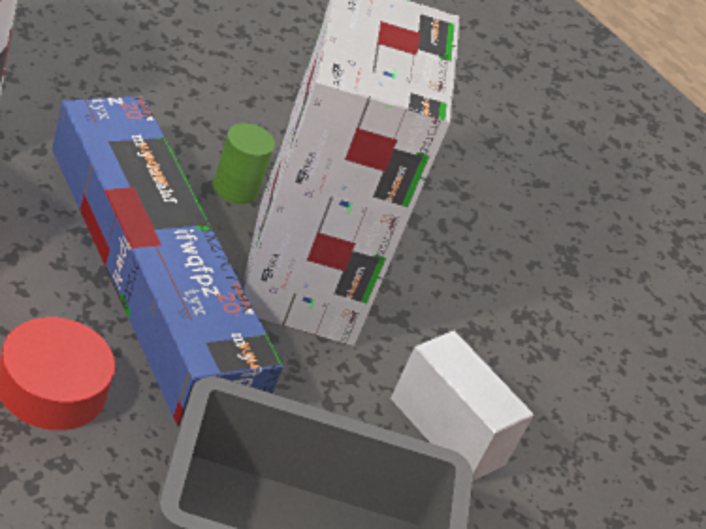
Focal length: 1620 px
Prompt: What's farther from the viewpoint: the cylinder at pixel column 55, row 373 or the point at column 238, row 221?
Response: point at column 238, row 221

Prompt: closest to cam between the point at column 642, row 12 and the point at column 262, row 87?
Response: point at column 262, row 87

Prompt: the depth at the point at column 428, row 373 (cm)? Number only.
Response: 81.4

